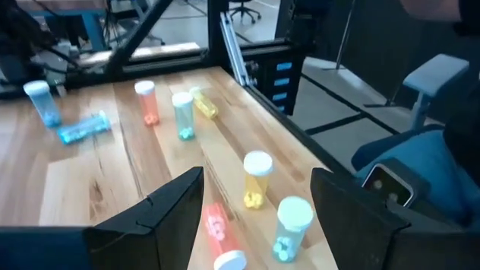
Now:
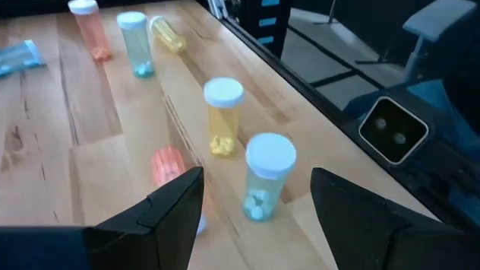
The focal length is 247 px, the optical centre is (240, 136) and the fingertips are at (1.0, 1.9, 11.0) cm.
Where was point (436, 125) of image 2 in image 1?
[419, 189]
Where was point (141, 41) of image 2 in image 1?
[188, 114]
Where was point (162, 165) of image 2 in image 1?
[210, 217]
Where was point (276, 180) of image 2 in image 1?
[299, 232]
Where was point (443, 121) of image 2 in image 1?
[425, 185]
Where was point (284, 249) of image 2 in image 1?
out of view
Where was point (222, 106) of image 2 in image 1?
[257, 175]
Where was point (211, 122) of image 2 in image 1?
[247, 182]
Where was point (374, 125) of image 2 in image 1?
[373, 185]
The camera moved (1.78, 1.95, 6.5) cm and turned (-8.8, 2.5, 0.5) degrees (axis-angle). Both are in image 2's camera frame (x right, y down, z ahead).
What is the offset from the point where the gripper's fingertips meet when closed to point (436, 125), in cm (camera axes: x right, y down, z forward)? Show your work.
Same point in image 1: (419, 189)
Lens distortion: small
Corrected for the turn = (419, 189) rotated by (8.8, -2.5, -0.5) degrees = (400, 148)
Shift in x = 400 - 436 = -36 px
Pixels from centre = 400 - 240 = 160 px
Depth = (focal length × move right - pixels from centre × move ahead) / shift = (247 × 1.78 - 160 × 6.5) / (-36) = (439.66 - 1040) / (-36) = -600.34 / (-36) = 16.7 cm
Right of the camera ≈ 13.5 cm
Down from the camera ≈ -0.8 cm
Offset = (right, down, depth) - fingertips = (13.5, -0.8, 16.7) - (1.0, 1.9, 11.0) = (12.5, -2.7, 5.7) cm
Between the fingers? no
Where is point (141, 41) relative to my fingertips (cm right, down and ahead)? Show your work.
Same point in image 1: (188, 114)
Lens distortion: small
Corrected for the turn = (188, 114) rotated by (8.8, -2.5, -0.5) degrees = (175, 75)
Shift in x = 175 - 141 = 34 px
Pixels from centre = 175 - 240 = -65 px
Depth = (focal length × move right - pixels from centre × move ahead) / shift = (247 × 1.78 - (-65) × 6.5) / 34 = (439.66 - (-422.5)) / 34 = 862.16 / 34 = 25.4 cm
Right of the camera = (x - centre x) × depth / focal length = (141 - 240) × 25.4 / 247 = -10.2 cm
Down from the camera = (y - centre y) × depth / focal length = (41 - 136) × 25.4 / 247 = -9.8 cm
Offset = (right, down, depth) - fingertips = (-10.2, -9.8, 25.4) - (1.0, 1.9, 11.0) = (-11.2, -11.7, 14.4) cm
Between the fingers? no
